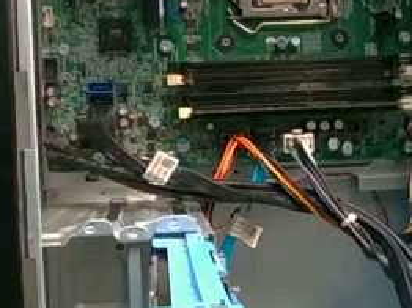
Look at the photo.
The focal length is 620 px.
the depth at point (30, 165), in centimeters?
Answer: 24.9 cm.
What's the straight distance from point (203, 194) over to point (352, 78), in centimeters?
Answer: 13.2 cm.
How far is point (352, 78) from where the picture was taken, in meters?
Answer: 0.406 m.
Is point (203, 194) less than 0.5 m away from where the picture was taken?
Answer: Yes.
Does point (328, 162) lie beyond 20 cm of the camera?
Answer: Yes.
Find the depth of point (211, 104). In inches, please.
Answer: 15.4 in.
